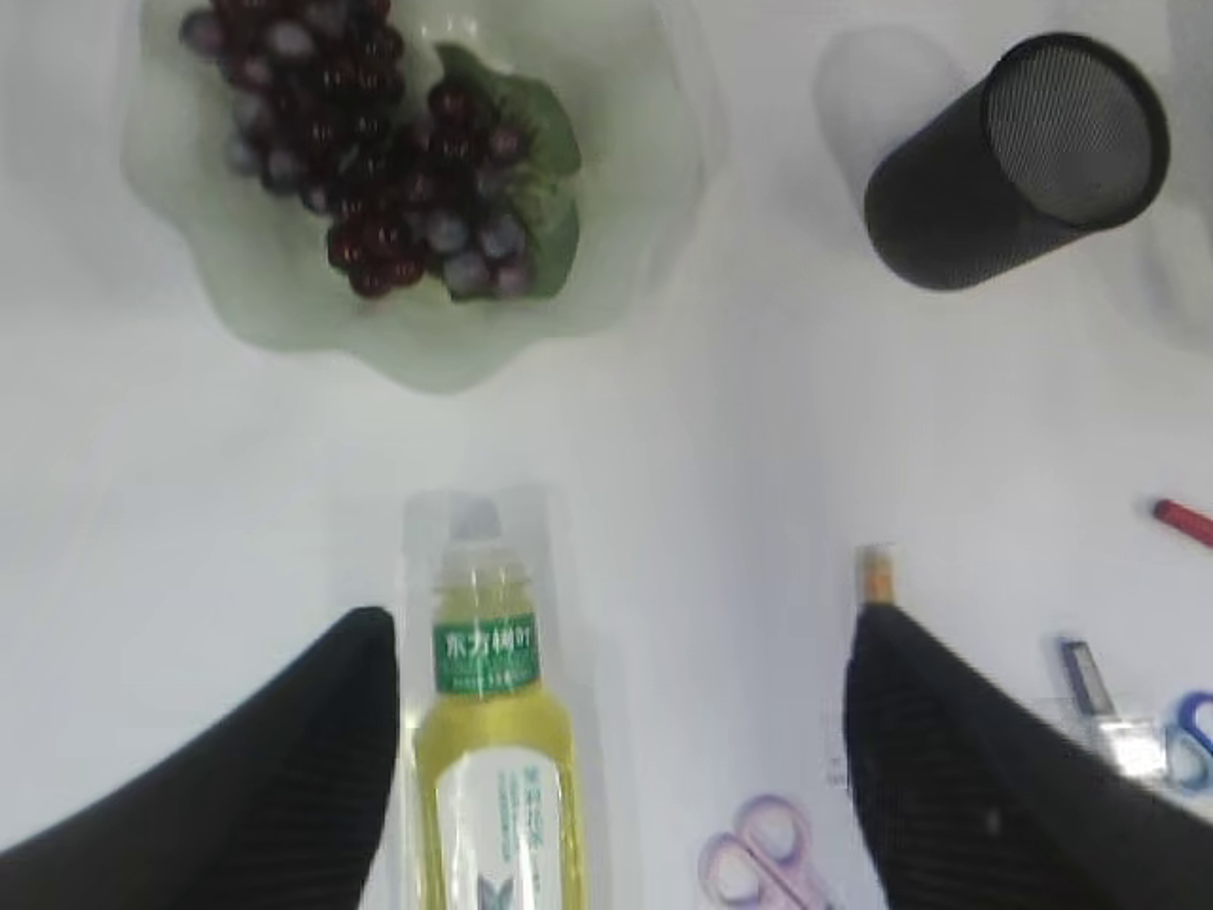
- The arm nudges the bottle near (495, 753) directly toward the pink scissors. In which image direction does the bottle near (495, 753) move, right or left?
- right
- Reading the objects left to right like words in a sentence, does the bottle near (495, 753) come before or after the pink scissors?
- before
